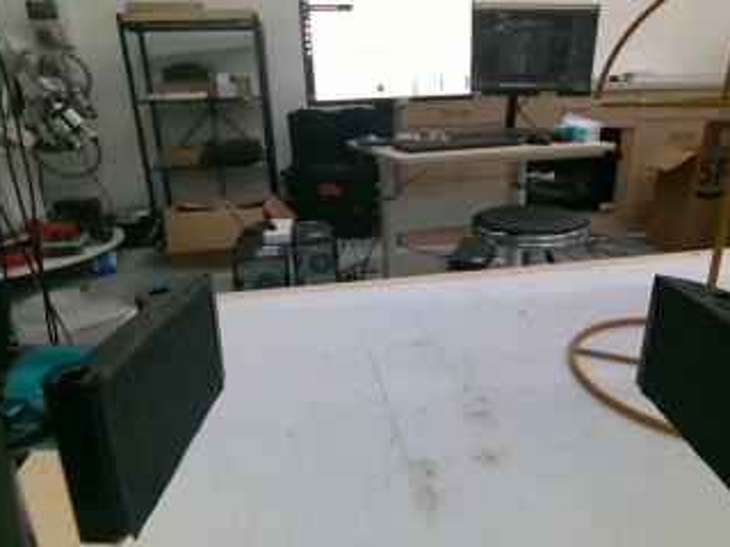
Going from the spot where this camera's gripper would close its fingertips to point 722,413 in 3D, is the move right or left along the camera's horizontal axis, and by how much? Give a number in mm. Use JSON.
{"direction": "right", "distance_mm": 42}

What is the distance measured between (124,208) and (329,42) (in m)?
2.046

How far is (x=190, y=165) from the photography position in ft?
9.630

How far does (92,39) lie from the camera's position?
2.873m

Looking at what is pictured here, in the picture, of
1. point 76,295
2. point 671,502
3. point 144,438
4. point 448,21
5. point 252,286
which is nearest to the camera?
point 144,438

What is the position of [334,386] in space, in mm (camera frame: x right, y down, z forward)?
(-21, 78, 342)

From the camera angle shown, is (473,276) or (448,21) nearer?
(473,276)

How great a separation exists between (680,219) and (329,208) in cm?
184.8

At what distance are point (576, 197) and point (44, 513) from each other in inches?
116.16

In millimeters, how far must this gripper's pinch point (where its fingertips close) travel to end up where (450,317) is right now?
335

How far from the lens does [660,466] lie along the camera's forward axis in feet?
0.838

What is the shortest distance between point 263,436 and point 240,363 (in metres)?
0.094

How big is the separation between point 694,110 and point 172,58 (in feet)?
9.821

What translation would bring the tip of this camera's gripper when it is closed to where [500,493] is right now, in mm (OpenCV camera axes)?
(54, 104, 132)

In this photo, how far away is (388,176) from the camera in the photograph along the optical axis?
6.154 feet

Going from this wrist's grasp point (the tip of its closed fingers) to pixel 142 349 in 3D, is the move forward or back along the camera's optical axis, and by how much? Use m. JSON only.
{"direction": "back", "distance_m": 0.041}

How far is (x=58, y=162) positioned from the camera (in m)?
2.974

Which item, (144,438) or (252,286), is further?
(252,286)

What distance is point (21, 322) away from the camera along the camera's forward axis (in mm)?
1981

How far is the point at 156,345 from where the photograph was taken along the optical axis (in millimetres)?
74

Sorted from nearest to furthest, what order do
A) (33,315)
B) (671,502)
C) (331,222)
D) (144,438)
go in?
1. (144,438)
2. (671,502)
3. (33,315)
4. (331,222)

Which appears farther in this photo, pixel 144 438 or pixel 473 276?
pixel 473 276

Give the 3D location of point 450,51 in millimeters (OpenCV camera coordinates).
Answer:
(307, -796, 1752)

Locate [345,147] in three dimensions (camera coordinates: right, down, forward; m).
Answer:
(-0.112, -0.745, 2.915)

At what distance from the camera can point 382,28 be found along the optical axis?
1.675 metres

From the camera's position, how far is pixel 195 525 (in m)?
0.234

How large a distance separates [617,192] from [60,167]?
327.1 centimetres
